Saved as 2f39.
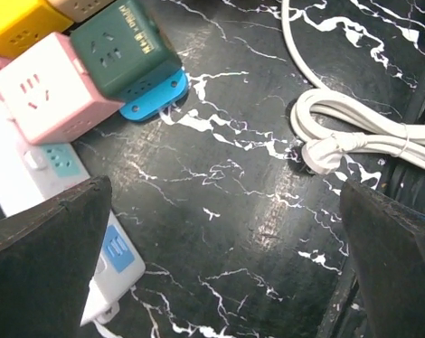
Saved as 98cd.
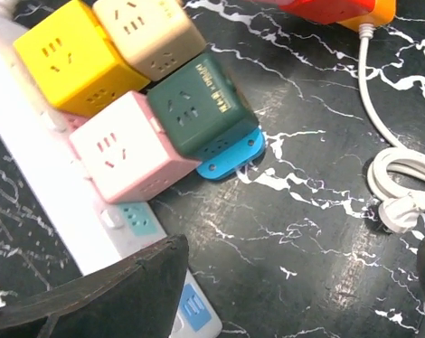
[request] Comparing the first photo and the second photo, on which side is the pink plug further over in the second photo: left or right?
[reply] Right
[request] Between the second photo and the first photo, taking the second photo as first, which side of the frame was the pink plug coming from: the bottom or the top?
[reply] The bottom
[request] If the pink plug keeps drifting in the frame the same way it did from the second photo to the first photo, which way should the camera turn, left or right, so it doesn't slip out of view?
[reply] Left
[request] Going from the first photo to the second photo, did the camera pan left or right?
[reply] Left
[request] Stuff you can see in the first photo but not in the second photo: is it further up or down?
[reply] Down
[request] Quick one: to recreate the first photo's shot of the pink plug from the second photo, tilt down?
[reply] Yes
